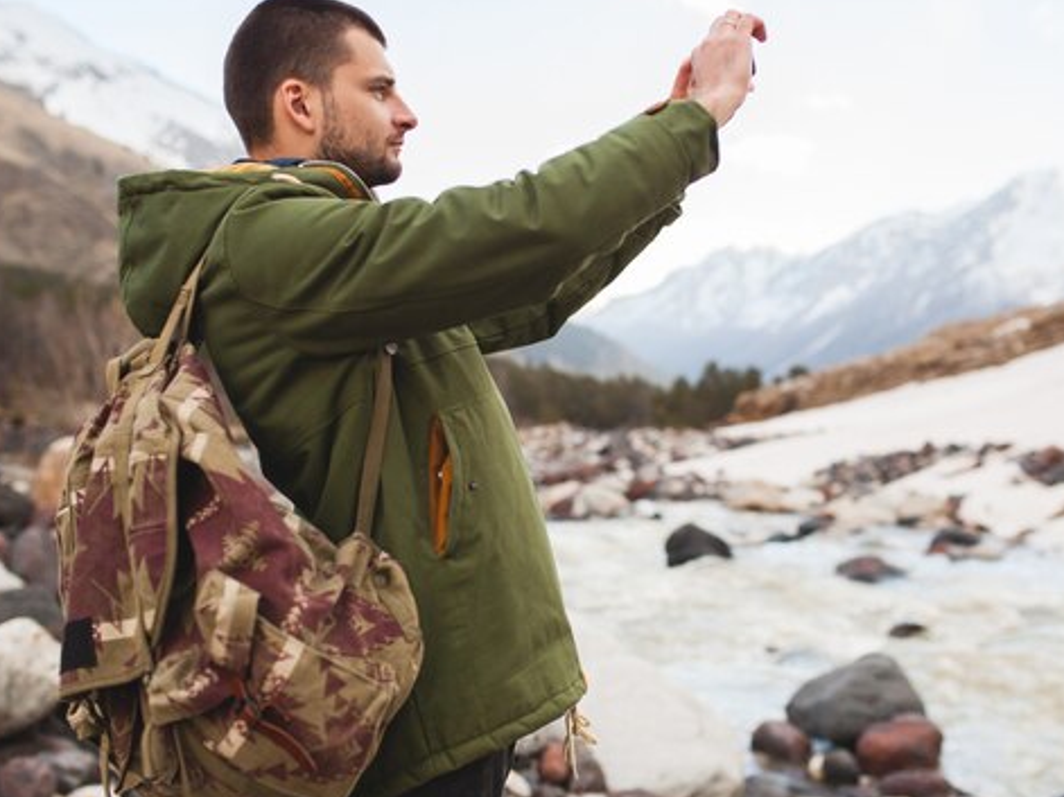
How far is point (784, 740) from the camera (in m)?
4.711
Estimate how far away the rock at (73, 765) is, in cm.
377.1
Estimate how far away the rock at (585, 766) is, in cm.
402.0
